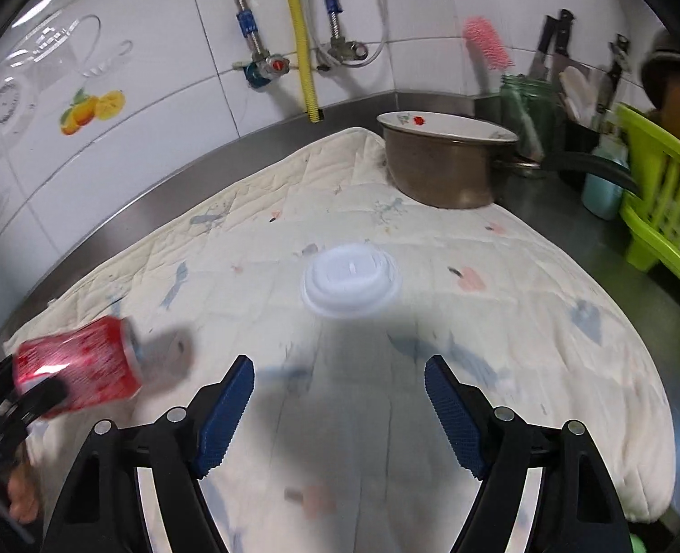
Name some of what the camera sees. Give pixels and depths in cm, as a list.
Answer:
- metal pot (446, 164): 28.0 cm
- lid (350, 279): 26.0 cm

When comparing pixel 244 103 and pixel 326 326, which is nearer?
pixel 326 326

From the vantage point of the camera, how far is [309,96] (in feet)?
1.22

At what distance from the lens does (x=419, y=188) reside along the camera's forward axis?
32.4 cm

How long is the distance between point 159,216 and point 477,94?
0.54 m

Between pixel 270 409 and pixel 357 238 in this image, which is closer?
pixel 270 409

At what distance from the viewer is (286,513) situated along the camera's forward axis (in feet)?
0.41

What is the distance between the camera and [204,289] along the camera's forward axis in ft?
0.97

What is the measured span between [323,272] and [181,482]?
9.29 inches

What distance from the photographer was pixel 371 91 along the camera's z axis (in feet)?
1.44

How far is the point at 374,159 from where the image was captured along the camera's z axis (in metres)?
0.44

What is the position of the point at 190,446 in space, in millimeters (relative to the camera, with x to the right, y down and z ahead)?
(-42, 47, 59)

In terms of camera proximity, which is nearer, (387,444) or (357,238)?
(387,444)

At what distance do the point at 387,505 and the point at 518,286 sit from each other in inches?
8.08

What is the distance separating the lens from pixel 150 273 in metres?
0.33

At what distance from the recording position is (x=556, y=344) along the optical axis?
0.16m

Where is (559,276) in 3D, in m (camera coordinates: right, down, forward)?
(0.214, -0.002, 0.209)

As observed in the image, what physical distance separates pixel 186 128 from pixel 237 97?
8.6 cm
